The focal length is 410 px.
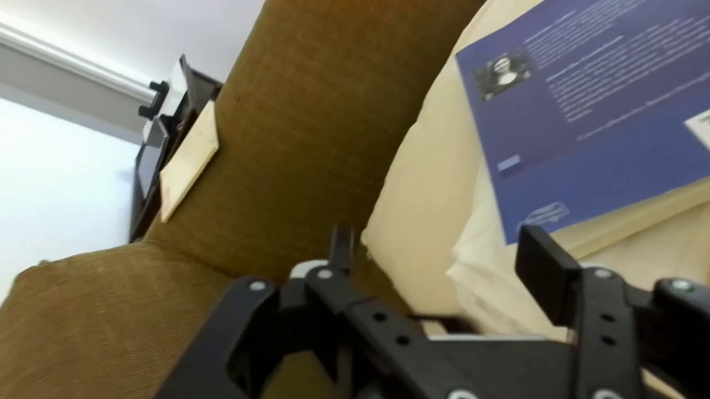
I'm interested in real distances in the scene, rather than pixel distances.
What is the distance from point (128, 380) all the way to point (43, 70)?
2968mm

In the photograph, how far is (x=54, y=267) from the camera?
2.086ft

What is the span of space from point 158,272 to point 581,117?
627 mm

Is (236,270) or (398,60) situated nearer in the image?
(398,60)

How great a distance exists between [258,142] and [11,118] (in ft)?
4.880

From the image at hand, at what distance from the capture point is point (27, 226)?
1092 mm

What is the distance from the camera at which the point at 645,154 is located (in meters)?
0.193

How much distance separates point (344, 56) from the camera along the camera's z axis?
588mm

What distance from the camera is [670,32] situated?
22.3 cm

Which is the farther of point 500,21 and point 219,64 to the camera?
point 219,64

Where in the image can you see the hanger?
(455,323)

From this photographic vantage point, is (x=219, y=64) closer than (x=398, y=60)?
No

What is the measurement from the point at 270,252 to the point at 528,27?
21.14 inches

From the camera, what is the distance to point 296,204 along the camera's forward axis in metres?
0.682

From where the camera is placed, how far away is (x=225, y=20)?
97.95 inches

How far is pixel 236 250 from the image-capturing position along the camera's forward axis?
69.7 centimetres

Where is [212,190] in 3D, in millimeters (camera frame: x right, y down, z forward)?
(-236, -18, 665)

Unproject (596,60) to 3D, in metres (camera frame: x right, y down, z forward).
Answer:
(0.145, -0.085, 0.247)
